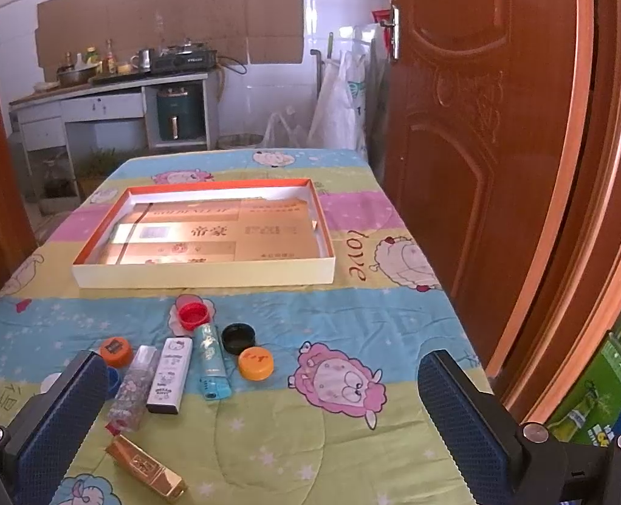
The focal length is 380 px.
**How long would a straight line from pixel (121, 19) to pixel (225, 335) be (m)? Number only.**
2.38

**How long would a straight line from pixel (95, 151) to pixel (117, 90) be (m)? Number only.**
0.54

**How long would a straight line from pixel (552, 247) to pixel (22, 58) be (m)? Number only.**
2.99

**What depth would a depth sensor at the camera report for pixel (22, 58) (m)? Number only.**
1.76

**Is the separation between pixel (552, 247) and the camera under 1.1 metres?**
yes

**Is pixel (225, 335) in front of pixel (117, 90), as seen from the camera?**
yes

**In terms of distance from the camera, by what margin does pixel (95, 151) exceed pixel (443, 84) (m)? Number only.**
1.15

